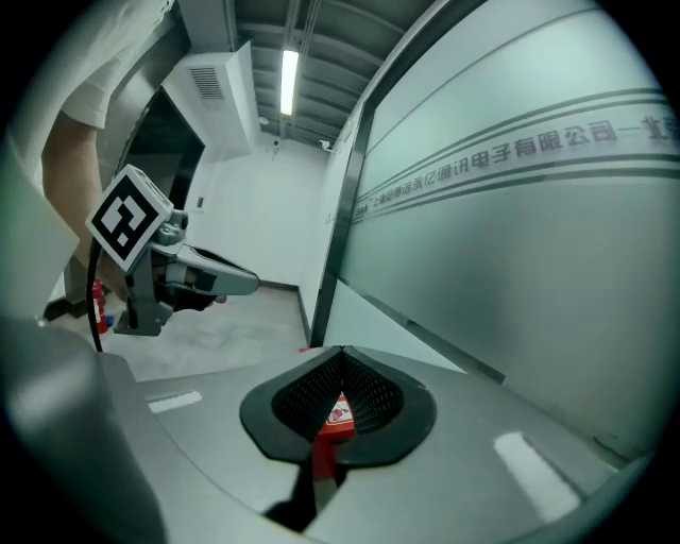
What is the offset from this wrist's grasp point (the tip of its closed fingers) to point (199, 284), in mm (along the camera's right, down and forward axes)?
(-126, -38, 14)

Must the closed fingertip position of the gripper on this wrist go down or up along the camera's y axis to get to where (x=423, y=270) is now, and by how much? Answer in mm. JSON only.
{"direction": "up", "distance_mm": 47}

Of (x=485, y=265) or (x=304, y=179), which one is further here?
(x=304, y=179)

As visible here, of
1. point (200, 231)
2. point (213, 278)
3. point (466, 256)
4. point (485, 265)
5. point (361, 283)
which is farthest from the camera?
point (200, 231)

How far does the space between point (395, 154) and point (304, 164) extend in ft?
10.71

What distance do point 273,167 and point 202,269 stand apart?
3959 mm

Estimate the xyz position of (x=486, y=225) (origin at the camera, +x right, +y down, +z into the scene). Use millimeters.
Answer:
(347, -103, 298)

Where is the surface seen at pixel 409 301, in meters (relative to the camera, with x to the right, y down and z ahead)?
(0.236, 0.112, 0.519)

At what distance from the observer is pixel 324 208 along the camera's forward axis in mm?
2204

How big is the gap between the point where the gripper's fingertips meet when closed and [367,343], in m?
0.68

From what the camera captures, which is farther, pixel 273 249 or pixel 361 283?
pixel 273 249

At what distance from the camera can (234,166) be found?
2.81 meters

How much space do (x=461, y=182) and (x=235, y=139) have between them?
12.862 feet

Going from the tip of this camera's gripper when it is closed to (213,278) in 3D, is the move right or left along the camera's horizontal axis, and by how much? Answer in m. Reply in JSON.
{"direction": "left", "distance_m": 0.115}

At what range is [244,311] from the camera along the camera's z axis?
195.5 cm

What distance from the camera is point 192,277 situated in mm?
114

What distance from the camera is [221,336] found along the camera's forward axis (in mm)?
1284

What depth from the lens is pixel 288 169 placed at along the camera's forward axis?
314.4 centimetres

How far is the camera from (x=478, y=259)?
31.2 centimetres

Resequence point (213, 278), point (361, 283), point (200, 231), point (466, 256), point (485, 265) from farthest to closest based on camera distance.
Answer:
point (200, 231)
point (361, 283)
point (466, 256)
point (485, 265)
point (213, 278)

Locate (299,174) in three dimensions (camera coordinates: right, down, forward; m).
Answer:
(-0.945, -2.110, 3.215)

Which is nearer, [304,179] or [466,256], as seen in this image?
[466,256]

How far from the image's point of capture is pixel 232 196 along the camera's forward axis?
9.479ft

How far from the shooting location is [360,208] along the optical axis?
1.09 m

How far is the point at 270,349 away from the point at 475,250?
5.500ft

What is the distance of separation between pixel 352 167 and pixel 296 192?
2.44 m

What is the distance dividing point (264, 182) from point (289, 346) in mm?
3315
